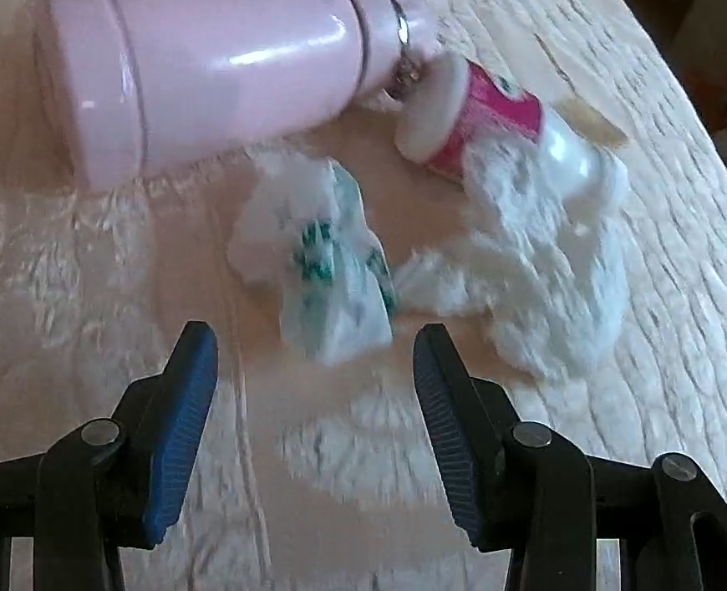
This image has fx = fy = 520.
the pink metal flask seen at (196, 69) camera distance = 131 mm
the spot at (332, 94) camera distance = 176 mm
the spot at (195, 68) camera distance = 131 mm
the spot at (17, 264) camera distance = 143 mm
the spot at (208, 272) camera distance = 168 mm
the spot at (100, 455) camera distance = 71 mm
